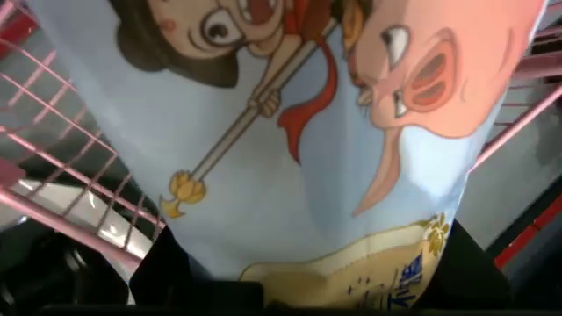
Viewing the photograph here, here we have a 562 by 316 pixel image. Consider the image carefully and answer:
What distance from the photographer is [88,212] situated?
2.071 ft

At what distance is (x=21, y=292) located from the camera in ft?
2.143

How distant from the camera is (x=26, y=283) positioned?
0.659 metres

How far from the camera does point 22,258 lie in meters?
0.653
